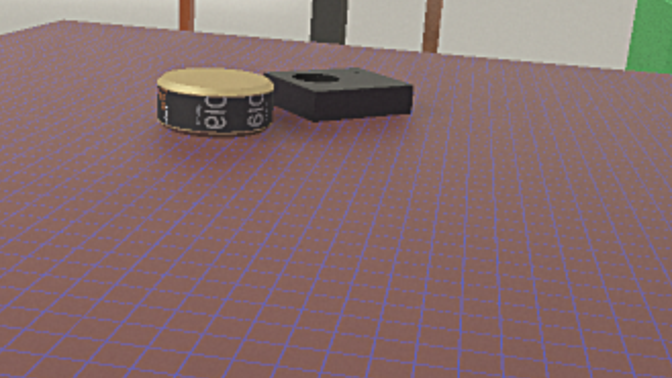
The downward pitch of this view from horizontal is 18°.
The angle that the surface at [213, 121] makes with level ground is 89°.
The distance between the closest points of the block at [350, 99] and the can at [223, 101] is 3.3 centimeters.
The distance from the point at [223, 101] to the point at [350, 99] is 12.5 centimeters.
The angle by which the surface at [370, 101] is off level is 90°.
